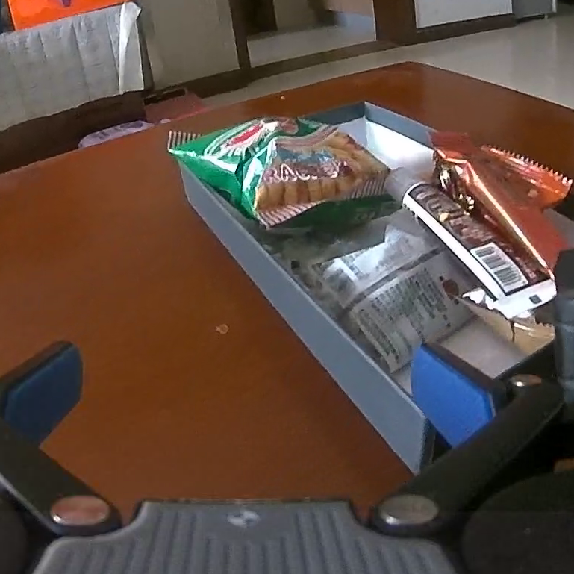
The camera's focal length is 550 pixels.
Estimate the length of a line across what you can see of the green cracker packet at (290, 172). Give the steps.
Real size ≈ 12.3 cm
Edge pixels: (194, 175), (388, 170)
Apparent size = √((388 - 194)² + (175 - 170)²) = 194 px
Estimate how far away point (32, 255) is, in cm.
41.0
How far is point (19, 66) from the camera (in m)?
1.718
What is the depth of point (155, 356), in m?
0.287
